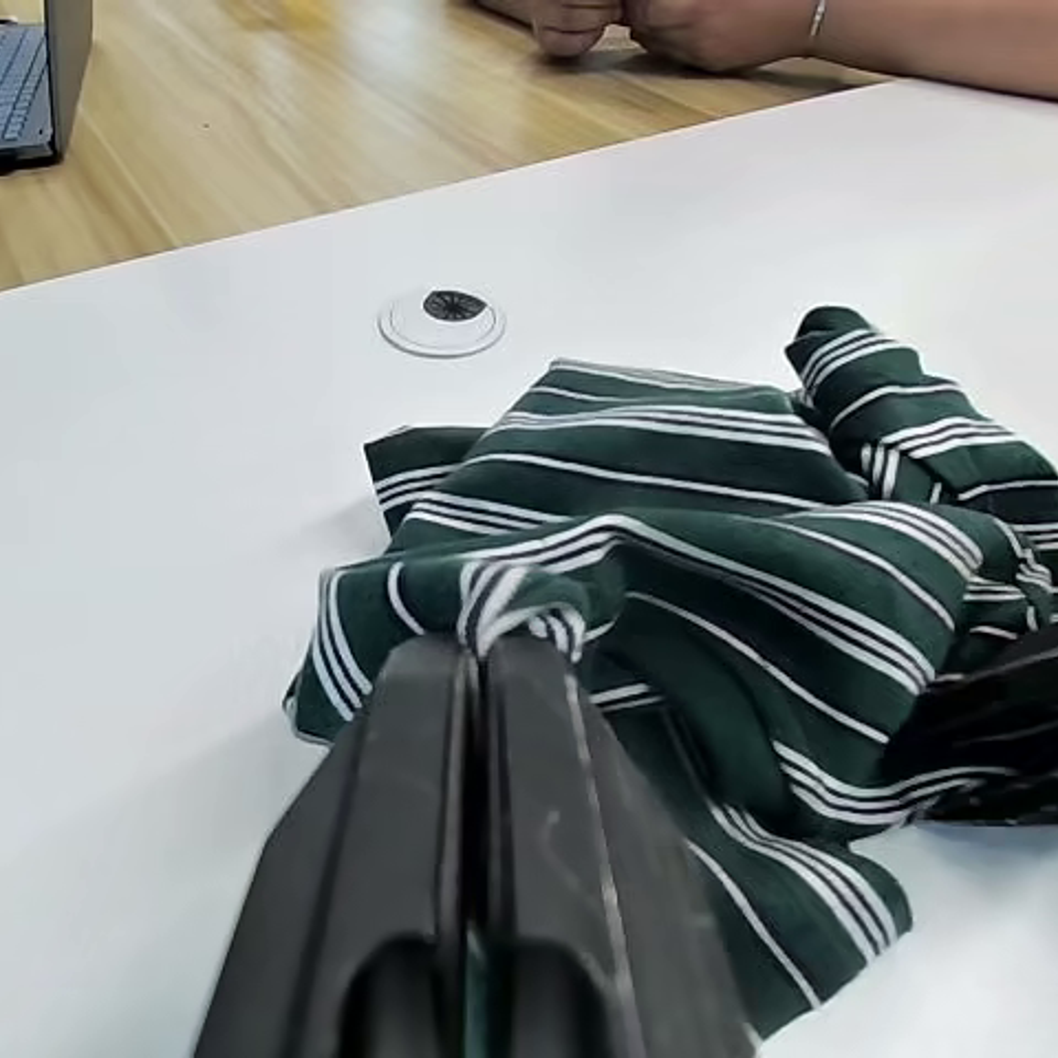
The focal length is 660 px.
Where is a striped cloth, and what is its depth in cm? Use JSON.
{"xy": [757, 563], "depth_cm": 13.3}
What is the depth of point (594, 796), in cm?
6.3
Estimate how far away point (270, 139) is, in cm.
44.1
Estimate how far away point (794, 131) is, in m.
0.470
